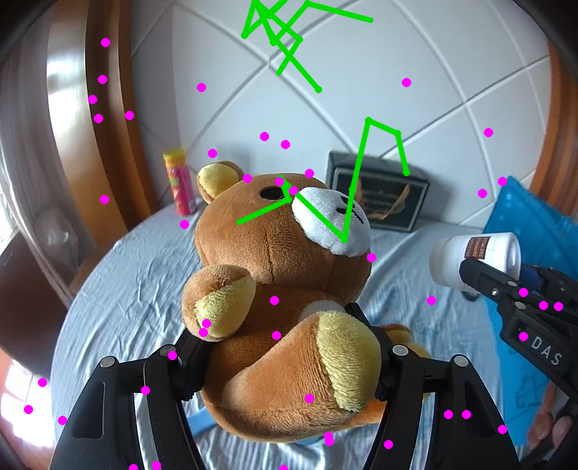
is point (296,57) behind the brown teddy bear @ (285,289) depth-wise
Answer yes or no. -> Yes.
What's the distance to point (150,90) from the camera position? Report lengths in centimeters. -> 48.9 cm, roughly.
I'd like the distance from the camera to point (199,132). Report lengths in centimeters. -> I'd say 59.3 cm.
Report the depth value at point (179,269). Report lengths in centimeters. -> About 48.1 cm.
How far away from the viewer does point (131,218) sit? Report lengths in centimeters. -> 69.9 cm from the camera.
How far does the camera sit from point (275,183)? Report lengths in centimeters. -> I'd say 12.2 cm.
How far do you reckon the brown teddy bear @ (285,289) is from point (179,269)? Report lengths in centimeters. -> The distance is about 45.9 cm.
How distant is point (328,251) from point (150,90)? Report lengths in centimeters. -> I get 78.1 cm.
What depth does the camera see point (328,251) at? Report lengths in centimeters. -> About 10.0 cm.
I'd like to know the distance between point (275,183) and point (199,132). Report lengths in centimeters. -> Close to 62.5 cm.
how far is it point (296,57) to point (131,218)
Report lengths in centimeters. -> Roughly 77.6 cm in a straight line.
